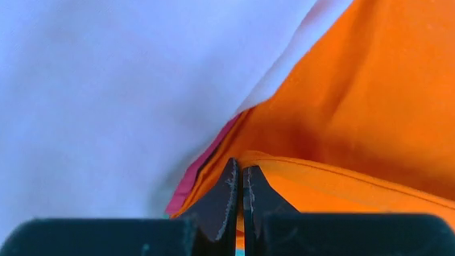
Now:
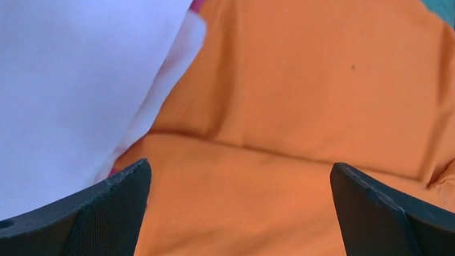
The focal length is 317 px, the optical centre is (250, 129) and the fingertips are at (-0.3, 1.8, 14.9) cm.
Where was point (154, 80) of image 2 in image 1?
[296, 30]
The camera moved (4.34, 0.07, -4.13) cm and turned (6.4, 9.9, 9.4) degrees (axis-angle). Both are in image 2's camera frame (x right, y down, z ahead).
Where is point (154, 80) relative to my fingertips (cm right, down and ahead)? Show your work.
Same point in image 1: (296, 30)
Lens distortion: small
Without the rotation = (296, 30) rotated by (-6.4, -9.9, -9.4) degrees = (227, 67)
Disparity in x = 227 - 154 = 73 px
Pixels from centre = 227 - 250 = -23 px
Depth = (focal length * move right - pixels from centre * move ahead) / disparity = (317 * 4.34 - (-23) * (-4.13)) / 73 = (1375.78 - 94.99) / 73 = 1280.79 / 73 = 17.5 cm
Right of the camera = (x - centre x) * depth / focal length = (154 - 250) * 17.5 / 317 = -5.3 cm
Down from the camera = (y - centre y) * depth / focal length = (80 - 129) * 17.5 / 317 = -2.7 cm
From the fingertips = (right, down, depth) - fingertips = (-5.3, -2.7, 17.5) - (-0.3, 1.8, 14.9) = (-5.0, -4.5, 2.6) cm
Between the fingers? no
